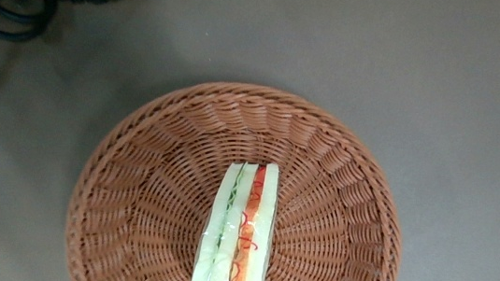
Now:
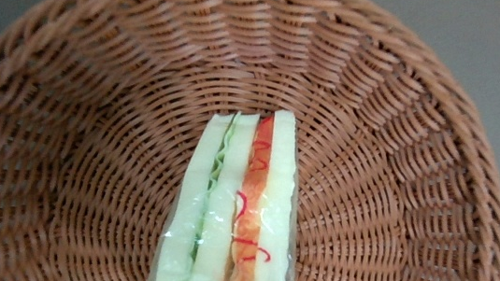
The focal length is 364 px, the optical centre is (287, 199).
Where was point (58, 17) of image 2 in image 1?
[152, 114]
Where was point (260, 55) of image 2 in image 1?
[260, 128]
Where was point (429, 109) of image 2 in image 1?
[355, 168]
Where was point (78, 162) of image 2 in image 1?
[150, 186]
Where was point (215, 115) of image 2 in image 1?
[232, 163]
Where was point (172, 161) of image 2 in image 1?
[205, 188]
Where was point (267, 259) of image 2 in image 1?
[256, 249]
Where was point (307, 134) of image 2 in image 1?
[287, 176]
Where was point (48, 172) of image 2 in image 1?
[132, 191]
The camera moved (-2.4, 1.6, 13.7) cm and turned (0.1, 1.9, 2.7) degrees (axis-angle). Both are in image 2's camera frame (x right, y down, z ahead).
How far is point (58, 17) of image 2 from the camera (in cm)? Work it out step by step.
In image 1: (152, 114)
Lens distortion: small
With the camera's turn undone = (152, 114) rotated by (-0.1, -1.9, -2.7) degrees = (134, 120)
Parallax in y = 120 − 17 = 103 px
Pixels from centre = 120 − 199 = -79 px
Depth = (focal length × move down − pixels from centre × move ahead) ÷ parallax = (364 × 1.6 − (-79) × 13.7) ÷ 103 = (582.4 − (-1082.3)) ÷ 103 = 1664.7 ÷ 103 = 16.2 cm
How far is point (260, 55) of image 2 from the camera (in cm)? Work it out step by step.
In image 1: (260, 128)
Lens distortion: small
With the camera's turn undone = (260, 128) rotated by (-0.1, -1.9, -2.7) degrees = (245, 130)
Parallax in y = 130 − 55 = 75 px
Pixels from centre = 130 − 199 = -69 px
Depth = (focal length × move down − pixels from centre × move ahead) ÷ parallax = (364 × 1.6 − (-69) × 13.7) ÷ 75 = (582.4 − (-945.3)) ÷ 75 = 1527.7 ÷ 75 = 20.4 cm
